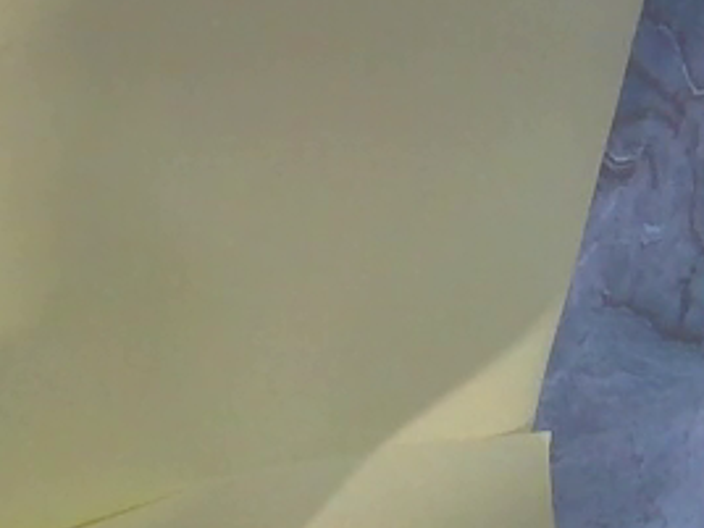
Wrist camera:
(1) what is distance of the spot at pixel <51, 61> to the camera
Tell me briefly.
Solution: The estimated depth of the spot at pixel <51, 61> from the camera is 2.8 inches.
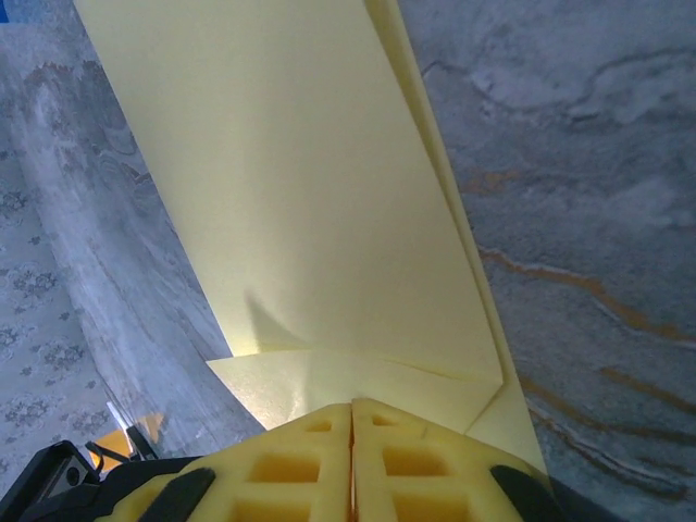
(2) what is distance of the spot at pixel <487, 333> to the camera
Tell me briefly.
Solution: The estimated depth of the spot at pixel <487, 333> from the camera is 2.4 inches.
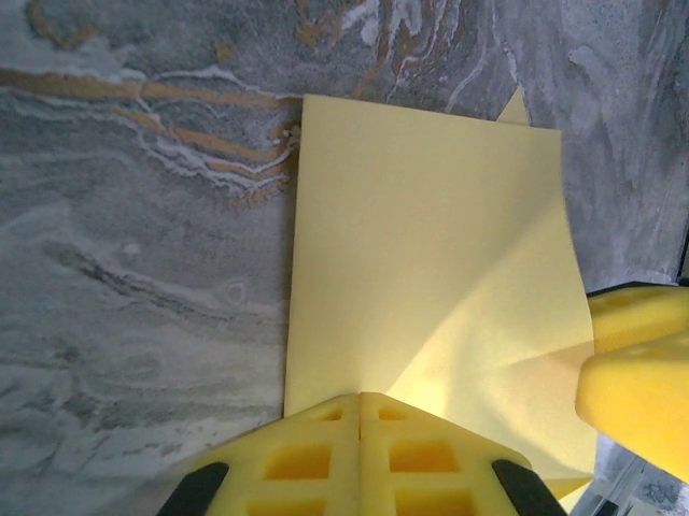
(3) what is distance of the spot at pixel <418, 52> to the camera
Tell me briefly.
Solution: The estimated depth of the spot at pixel <418, 52> from the camera is 3.2 inches.
